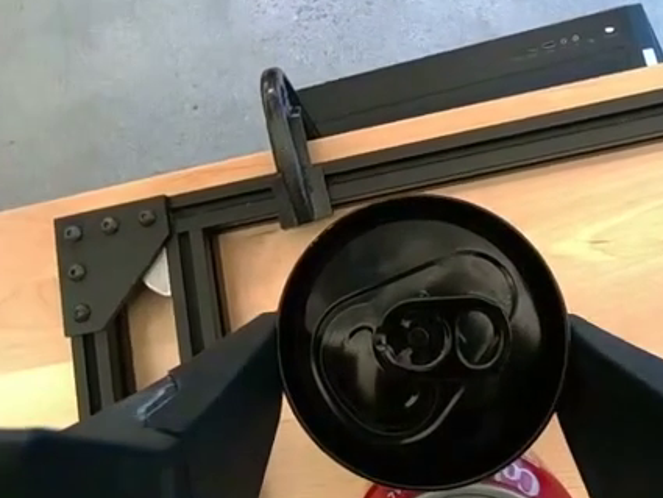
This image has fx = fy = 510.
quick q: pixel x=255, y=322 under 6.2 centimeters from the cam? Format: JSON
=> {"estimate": false}
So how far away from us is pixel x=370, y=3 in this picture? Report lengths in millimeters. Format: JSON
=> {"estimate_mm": 1148}
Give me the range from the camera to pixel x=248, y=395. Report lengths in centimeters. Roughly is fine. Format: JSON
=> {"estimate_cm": 8}
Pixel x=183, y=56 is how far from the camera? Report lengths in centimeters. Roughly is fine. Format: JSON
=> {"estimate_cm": 121}
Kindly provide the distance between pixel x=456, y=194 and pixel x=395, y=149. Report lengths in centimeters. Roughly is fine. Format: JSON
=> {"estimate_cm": 4}
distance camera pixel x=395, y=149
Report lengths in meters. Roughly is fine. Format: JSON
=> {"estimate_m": 0.25}
